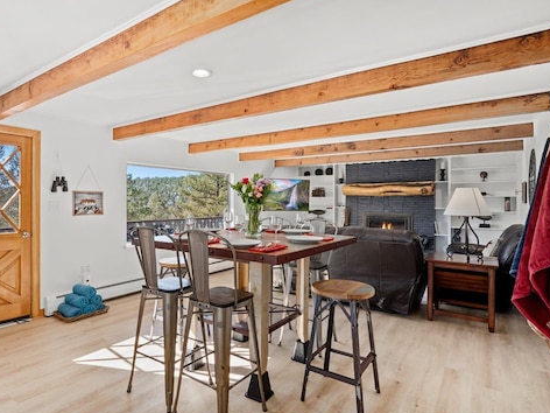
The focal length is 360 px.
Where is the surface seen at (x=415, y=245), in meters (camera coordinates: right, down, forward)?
(1.44, 0.40, 3.88)

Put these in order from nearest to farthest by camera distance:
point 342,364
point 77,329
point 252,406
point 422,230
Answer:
point 252,406 → point 342,364 → point 77,329 → point 422,230

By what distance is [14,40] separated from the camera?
6.79ft

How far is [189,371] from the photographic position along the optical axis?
2.70m

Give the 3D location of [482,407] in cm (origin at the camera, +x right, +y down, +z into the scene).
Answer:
(126, 123, 233)

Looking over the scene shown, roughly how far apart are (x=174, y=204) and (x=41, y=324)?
260cm

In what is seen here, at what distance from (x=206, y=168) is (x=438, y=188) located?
15.2 feet

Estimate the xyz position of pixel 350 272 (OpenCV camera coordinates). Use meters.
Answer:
(0.83, 0.73, 4.13)

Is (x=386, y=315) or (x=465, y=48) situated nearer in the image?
(x=465, y=48)

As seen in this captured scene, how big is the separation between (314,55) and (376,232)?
2.17 meters

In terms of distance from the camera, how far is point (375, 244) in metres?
3.95

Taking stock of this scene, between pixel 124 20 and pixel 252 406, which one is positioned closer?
pixel 124 20

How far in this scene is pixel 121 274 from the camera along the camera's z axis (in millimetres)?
4740

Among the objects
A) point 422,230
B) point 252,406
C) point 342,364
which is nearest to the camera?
point 252,406

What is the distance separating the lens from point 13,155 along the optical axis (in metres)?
3.65

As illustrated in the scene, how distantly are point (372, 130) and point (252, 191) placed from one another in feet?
8.05

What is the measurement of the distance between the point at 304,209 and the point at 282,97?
5.61m

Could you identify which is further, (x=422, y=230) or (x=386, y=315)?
(x=422, y=230)

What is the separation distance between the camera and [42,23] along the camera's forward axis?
1896 millimetres

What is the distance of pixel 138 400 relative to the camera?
2269mm

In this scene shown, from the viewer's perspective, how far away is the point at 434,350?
3172 mm

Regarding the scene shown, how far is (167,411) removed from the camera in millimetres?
2159

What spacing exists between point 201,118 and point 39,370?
2.65 metres
